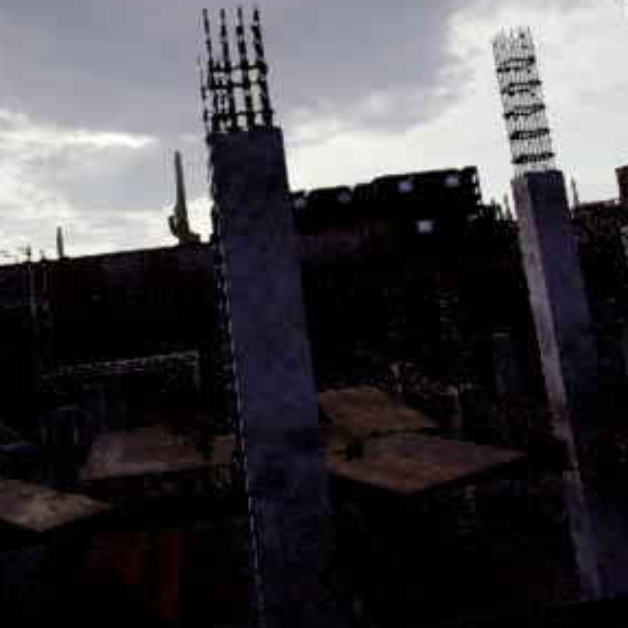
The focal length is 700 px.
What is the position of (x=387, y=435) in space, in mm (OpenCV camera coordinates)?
(1244, 2061, 13243)

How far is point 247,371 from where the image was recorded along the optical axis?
5.64 metres

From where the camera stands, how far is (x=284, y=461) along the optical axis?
5.70m

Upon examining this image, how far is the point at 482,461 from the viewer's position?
35.9 ft

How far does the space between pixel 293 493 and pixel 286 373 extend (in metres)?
0.90

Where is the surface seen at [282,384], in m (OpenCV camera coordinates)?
(-0.27, 0.53, 5.68)

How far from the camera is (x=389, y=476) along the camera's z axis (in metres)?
10.6

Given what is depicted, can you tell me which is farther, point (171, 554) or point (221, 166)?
point (171, 554)

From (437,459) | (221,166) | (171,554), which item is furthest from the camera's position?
(171,554)

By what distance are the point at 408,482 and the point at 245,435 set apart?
5.09 metres

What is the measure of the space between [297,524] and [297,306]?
1.64 m

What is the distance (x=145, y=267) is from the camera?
121 feet

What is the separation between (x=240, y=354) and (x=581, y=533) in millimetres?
8130

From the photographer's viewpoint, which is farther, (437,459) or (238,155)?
(437,459)

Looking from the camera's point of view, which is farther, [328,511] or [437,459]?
[437,459]

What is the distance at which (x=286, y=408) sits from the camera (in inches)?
224

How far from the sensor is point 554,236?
11272mm

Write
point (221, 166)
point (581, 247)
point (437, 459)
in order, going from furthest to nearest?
point (581, 247)
point (437, 459)
point (221, 166)

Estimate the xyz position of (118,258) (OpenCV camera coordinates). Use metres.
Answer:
(-10.45, -2.97, 36.55)

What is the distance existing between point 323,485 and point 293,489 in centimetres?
24

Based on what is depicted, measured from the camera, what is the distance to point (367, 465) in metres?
11.3

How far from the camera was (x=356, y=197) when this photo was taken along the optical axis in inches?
1707

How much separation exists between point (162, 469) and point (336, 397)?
6391 mm
